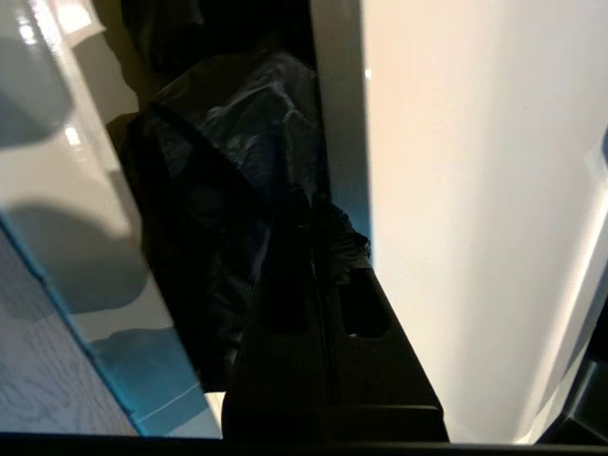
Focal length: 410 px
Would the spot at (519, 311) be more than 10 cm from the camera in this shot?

yep

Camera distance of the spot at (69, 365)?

53.1 cm

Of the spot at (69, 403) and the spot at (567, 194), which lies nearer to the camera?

the spot at (567, 194)

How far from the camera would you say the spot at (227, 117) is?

10.7 cm

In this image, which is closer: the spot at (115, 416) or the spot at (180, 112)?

the spot at (180, 112)

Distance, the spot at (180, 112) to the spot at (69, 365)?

55.9 cm

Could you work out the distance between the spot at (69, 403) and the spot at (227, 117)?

61.3 cm

